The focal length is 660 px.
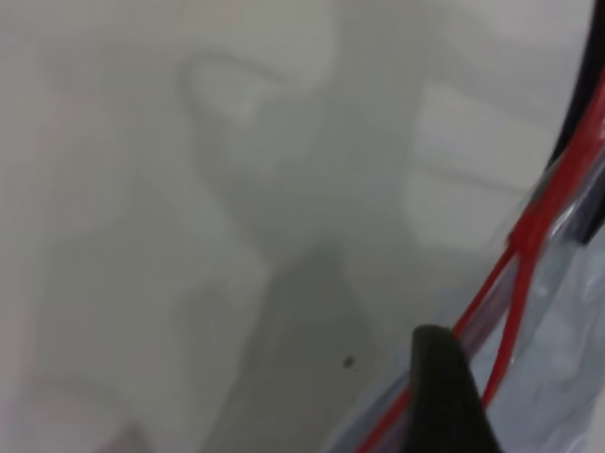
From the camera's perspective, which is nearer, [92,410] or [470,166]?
[92,410]

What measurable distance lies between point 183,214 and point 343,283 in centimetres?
8.3

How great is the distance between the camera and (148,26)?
1.057ft

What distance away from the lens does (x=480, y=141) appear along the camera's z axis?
37.8 cm

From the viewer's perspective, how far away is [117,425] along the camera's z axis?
258 millimetres

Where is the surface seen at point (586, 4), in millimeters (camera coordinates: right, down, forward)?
(200, -157, 463)

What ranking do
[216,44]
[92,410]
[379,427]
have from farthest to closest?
[216,44] > [92,410] > [379,427]

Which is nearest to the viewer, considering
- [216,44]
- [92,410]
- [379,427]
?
[379,427]

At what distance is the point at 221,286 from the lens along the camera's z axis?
297 millimetres

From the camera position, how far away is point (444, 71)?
38.6 centimetres

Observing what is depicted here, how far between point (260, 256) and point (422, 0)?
0.658ft

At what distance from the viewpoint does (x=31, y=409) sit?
24.7 centimetres

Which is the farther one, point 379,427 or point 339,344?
point 339,344

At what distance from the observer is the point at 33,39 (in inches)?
11.51

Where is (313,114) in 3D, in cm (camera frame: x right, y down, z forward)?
(0.6, -5.9, 34.3)

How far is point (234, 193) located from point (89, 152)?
67 millimetres

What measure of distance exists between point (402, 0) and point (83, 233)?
236 mm

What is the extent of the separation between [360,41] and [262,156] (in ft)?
0.327

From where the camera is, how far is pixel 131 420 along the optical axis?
10.28 inches

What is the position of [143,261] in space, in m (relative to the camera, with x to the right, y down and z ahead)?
(-0.068, 0.015, 0.286)

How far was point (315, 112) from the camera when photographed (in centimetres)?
34.4

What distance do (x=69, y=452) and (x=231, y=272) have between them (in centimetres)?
9.8

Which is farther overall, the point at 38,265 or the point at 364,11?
the point at 364,11
